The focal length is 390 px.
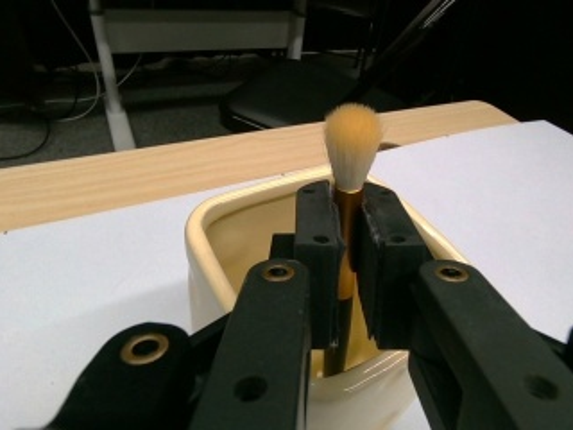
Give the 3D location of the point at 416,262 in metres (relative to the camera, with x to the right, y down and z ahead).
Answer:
(0.027, 0.010, 0.079)

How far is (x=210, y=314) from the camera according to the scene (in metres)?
0.127

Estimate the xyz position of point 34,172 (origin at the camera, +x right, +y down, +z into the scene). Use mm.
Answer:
(-211, -36, 344)

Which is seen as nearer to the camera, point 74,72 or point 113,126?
point 113,126

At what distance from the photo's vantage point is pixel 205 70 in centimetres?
197.4

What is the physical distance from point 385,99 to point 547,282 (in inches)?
30.24

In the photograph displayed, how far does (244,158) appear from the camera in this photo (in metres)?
0.386

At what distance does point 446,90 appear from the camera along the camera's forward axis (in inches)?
50.42

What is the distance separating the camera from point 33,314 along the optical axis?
8.83 inches

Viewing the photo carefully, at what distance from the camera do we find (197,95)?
1.769 metres

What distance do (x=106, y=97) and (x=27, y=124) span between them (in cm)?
28.5

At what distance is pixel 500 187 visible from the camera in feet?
1.173

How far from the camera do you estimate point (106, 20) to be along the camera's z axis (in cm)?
136.0

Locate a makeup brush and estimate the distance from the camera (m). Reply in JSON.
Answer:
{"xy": [351, 149], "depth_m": 0.094}

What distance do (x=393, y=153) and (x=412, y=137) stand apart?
8.8 cm

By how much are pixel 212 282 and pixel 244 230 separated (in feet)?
0.137

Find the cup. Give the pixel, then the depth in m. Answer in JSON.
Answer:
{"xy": [235, 223], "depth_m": 0.150}

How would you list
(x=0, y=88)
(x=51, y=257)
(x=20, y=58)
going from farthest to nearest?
(x=0, y=88), (x=20, y=58), (x=51, y=257)

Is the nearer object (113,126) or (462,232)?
(462,232)
